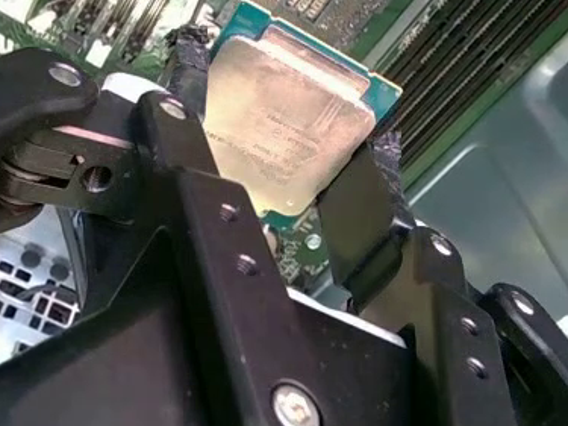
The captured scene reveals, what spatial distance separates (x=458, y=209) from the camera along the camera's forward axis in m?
0.25

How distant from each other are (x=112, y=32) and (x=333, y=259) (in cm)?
13.6

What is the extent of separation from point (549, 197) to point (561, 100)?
1.69 inches

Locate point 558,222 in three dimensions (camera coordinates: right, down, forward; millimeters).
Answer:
(88, 3, 203)

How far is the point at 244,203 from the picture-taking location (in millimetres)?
90

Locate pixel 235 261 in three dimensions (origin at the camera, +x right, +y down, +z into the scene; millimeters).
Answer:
(-6, 6, 78)

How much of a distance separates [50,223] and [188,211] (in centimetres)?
24.9

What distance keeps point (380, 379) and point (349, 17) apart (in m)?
0.17

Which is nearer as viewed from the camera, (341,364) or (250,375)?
(250,375)

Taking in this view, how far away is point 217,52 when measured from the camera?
0.438 ft

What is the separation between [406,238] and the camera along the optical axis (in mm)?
128

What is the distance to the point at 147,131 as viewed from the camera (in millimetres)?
100

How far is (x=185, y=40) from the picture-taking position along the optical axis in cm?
13.7

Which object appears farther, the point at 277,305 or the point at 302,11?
the point at 302,11

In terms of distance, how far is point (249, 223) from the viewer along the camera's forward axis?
8.7 centimetres

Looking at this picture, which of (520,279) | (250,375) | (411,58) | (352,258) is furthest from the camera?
(411,58)

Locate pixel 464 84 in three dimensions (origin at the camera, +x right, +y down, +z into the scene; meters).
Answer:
(0.073, -0.052, 0.247)

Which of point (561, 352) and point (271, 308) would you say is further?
point (561, 352)

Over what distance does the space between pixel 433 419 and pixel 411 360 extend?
1.6cm

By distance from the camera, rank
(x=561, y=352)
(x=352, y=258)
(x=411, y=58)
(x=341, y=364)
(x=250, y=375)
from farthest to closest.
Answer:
(x=411, y=58) → (x=352, y=258) → (x=561, y=352) → (x=341, y=364) → (x=250, y=375)

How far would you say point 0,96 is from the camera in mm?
86

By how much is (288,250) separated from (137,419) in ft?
0.80

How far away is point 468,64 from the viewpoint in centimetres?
24.0
